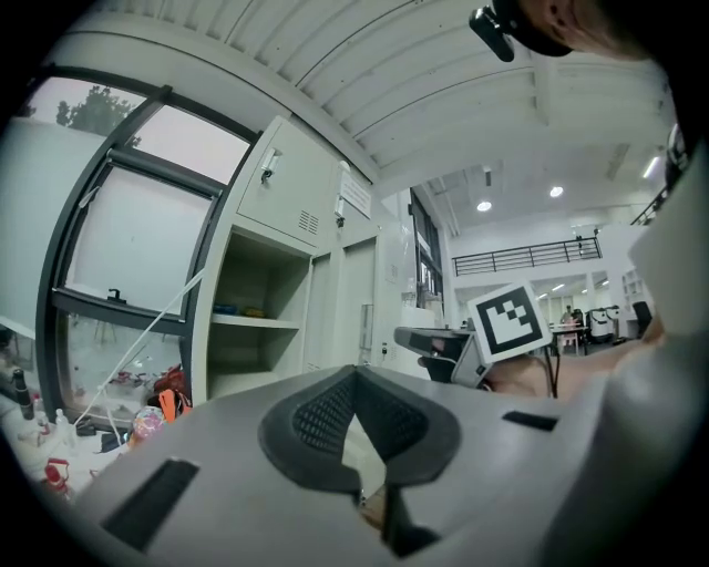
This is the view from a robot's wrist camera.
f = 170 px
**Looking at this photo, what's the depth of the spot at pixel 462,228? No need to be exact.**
Its depth is about 612 cm.

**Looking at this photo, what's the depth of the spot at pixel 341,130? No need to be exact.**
Its depth is about 127 cm.

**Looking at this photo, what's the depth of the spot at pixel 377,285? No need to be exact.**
Its depth is about 32 cm.

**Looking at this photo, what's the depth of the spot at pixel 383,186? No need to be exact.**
Its depth is about 172 cm.

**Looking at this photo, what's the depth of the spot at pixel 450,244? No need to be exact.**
Its depth is about 636 cm.

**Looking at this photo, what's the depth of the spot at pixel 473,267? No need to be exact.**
Its depth is about 569 cm.

